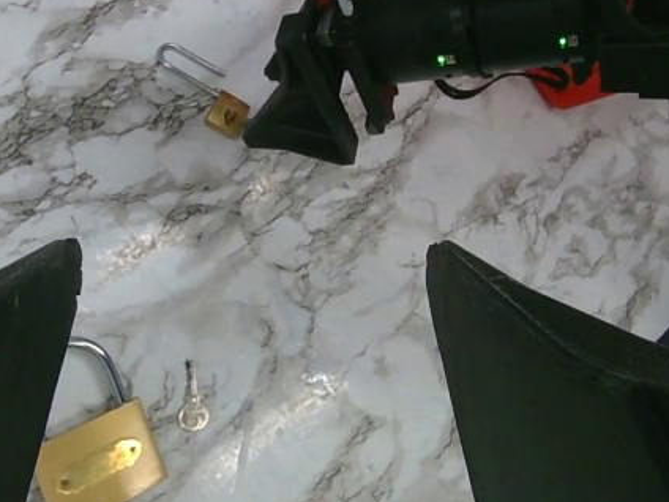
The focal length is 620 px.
The small silver key at (194, 414) — how far ahead of the fingertips along the approach axis (inches)? Round it. 2 inches
I need the distance from the fingertips to the padlock at (100, 464). [inches] Round it. 10 inches
Say whether the arm needs to shift left or right to align with the small silver key at (194, 414). left
